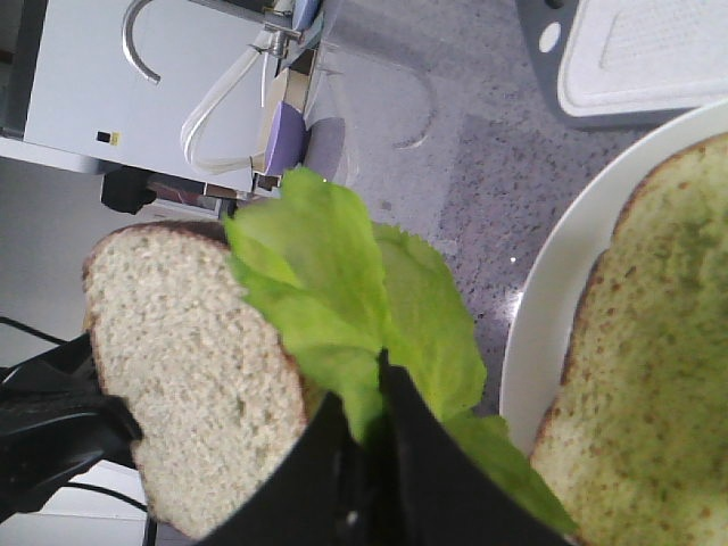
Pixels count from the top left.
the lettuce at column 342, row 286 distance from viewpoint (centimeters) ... 11.7
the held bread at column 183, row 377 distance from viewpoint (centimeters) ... 20.5
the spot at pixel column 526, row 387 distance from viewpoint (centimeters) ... 24.5
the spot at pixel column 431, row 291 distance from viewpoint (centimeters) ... 14.6
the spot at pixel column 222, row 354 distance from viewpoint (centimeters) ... 19.0
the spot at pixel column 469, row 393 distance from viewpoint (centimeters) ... 14.5
